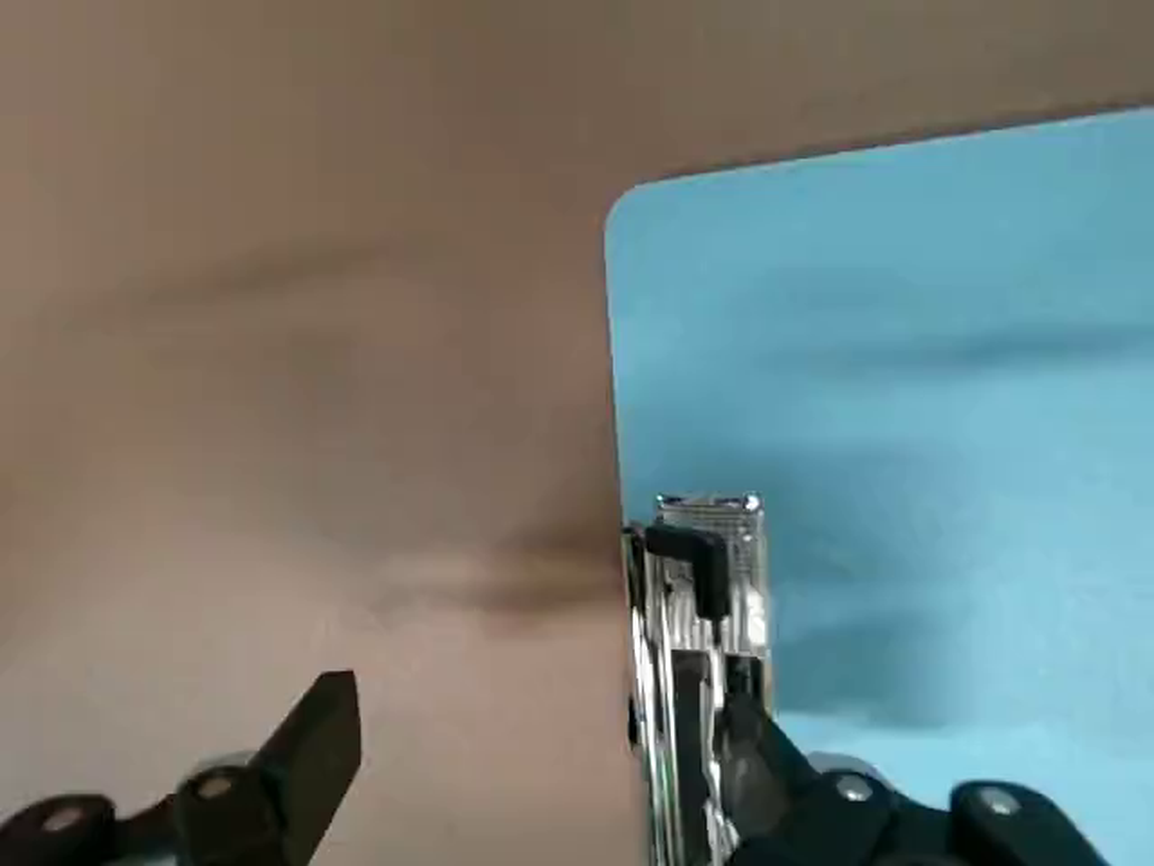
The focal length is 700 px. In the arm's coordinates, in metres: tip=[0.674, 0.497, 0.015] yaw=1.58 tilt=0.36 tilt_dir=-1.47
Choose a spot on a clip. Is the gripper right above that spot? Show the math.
Clip: pixel (705, 632)
Where the gripper would land: (557, 661)
Error right in the image ≈ 0.035 m
Error up in the image ≈ 0.016 m
Image right, in the arm's axes = (cos(yaw), sin(yaw)) = (cos(1.58), sin(1.58)) = (-0.009, 1.000)
Image up, in the arm's axes = (-sin(yaw), cos(yaw)) = (-1.000, -0.009)
Move = error right × image right + error up × image up = 0.035 × (-0.009, 1.000) + 0.016 × (-1.000, -0.009) = (-0.016, 0.035) m
Target = tip + move = (0.674, 0.497) + (-0.016, 0.035) = (0.658, 0.532) m
Distance to move = √((-0.016)² + 0.035²) = 0.038 m
Lined up (within 0.02 m)? 0.038 ≥ 0.02, so no
